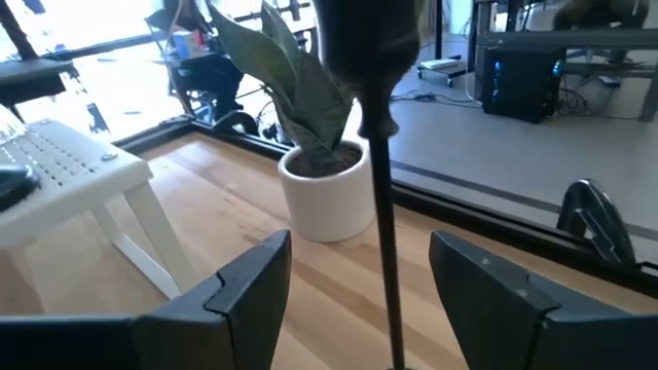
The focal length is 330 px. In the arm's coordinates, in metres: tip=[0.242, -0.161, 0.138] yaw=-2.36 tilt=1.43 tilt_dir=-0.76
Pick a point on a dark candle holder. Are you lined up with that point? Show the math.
Dark candle holder: at (368, 27)
Spot straight below the gripper: (367, 242)
Error right in the image ≈ 0.008 m
Error up in the image ≈ -0.003 m
Image right, in the arm's axes = (cos(yaw), sin(yaw)) = (cos(-2.36), sin(-2.36)) = (-0.710, -0.704)
Image up, in the arm's axes = (-sin(yaw), cos(yaw)) = (0.704, -0.710)
Move = error right × image right + error up × image up = 0.008 × (-0.710, -0.704) + (-0.003) × (0.704, -0.710) = (-0.008, -0.004) m
Target = tip + move = (0.242, -0.161) + (-0.008, -0.004) = (0.234, -0.165) m
Length of the move = √((-0.008)² + (-0.004)²) = 0.009 m
Lined up (within 0.02 m)? 0.009 < 0.02, so yes
